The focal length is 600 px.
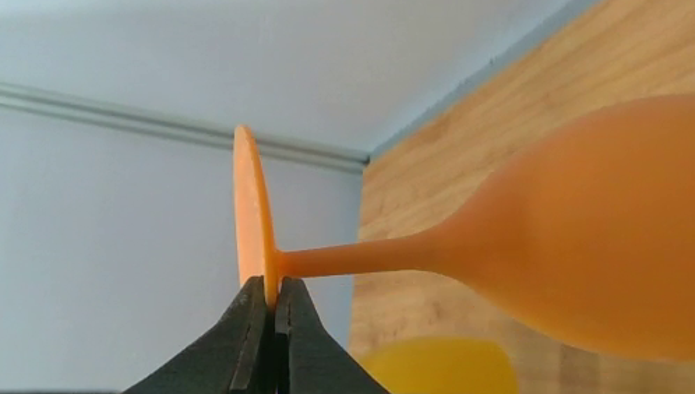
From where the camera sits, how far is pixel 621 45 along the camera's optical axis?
0.465m

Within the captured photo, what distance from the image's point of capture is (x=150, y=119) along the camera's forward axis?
927 mm

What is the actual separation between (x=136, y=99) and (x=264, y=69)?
0.828ft

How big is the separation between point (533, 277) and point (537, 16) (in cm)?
48.9

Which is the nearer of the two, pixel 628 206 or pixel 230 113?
pixel 628 206

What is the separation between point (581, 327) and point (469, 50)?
0.546 m

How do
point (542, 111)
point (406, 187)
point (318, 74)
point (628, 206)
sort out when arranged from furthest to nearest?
point (406, 187) → point (318, 74) → point (542, 111) → point (628, 206)

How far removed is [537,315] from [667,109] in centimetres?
6.3

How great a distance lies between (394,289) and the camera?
31.00 inches

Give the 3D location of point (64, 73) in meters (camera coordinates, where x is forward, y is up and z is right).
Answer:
(0.817, 0.174, -0.397)

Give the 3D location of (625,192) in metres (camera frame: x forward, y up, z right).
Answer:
(0.150, 0.001, 0.067)

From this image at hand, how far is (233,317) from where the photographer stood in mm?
110

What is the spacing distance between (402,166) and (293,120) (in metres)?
0.192

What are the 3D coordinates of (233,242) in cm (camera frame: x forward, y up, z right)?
(94.7, -7.3, -18.3)

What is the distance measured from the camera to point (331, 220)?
1006mm

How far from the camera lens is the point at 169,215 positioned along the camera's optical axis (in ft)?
3.027

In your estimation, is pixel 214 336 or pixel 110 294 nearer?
pixel 214 336

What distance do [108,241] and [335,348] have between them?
2.851 feet

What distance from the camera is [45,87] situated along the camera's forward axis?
87.4 cm

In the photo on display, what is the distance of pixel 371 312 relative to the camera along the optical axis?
0.852 meters

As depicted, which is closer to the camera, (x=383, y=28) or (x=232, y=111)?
(x=383, y=28)

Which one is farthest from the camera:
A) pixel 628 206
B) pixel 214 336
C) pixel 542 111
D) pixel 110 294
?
pixel 110 294

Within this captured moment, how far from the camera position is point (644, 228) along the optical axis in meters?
0.147
